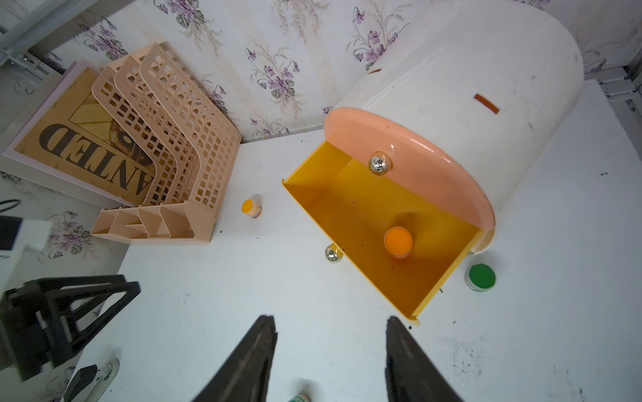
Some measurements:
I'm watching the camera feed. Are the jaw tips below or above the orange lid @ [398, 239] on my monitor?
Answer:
Below
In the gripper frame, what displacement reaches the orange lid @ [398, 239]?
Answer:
Right by 8.8 cm, down by 7.3 cm, forward by 16.1 cm
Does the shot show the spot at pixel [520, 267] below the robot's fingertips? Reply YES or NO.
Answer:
NO
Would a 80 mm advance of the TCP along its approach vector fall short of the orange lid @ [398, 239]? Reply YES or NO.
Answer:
YES
